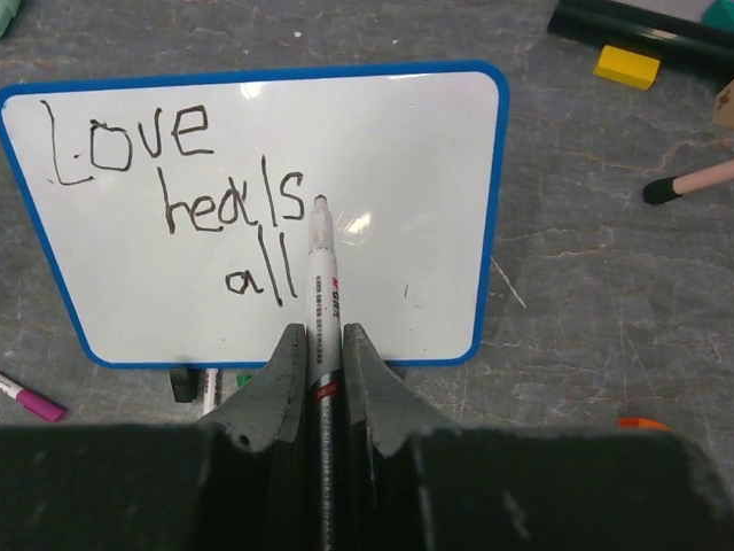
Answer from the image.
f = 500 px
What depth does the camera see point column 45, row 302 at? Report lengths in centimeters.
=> Maybe 40.9 centimeters.
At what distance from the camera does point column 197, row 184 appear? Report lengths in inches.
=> 11.8 inches, roughly.
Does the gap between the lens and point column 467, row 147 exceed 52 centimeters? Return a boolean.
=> false
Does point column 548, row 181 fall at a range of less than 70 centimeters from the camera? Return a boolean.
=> true
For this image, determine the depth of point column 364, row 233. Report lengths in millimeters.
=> Approximately 318 millimeters.
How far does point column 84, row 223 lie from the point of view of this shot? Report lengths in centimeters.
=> 31.0 centimeters.
